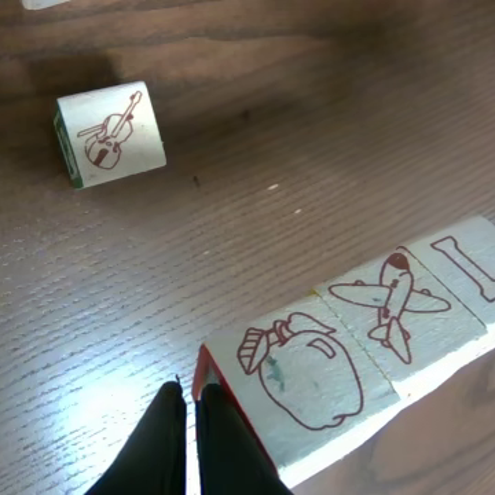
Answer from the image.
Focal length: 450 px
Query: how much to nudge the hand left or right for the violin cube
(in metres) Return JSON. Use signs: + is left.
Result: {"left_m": 0.03}
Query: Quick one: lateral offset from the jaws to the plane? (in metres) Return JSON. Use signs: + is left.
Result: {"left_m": -0.05}
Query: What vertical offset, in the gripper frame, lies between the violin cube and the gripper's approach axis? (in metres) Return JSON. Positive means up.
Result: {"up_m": 0.04}
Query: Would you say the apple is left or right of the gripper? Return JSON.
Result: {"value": "right"}
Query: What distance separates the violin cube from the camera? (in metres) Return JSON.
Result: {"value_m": 0.15}
